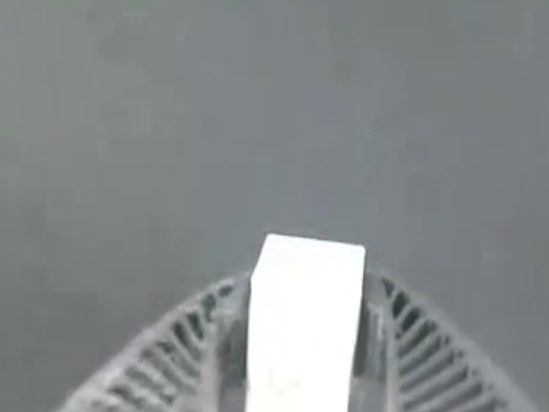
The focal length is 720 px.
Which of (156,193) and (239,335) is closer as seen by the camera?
(239,335)

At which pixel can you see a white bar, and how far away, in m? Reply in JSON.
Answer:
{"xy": [298, 398], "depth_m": 0.121}

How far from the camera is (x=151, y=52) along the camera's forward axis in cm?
32.6

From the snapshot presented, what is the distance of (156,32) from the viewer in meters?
0.327

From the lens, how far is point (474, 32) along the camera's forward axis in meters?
0.321

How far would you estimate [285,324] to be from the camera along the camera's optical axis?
0.119m

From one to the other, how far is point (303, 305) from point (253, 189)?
0.195 meters

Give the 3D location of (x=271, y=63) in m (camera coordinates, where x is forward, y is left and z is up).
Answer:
(0.322, 0.001, 0.063)

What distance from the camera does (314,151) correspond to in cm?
31.4

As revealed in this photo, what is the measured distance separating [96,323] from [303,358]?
19.9 centimetres

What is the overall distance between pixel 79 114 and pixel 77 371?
0.351ft

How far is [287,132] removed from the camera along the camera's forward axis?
0.316 metres

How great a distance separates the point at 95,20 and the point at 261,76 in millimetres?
78

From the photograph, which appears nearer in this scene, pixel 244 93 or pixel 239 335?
pixel 239 335

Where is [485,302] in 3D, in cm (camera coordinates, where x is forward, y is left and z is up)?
(29.8, -8.8, -4.0)

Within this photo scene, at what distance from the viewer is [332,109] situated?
0.317 metres

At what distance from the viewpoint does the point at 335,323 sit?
11.8 centimetres
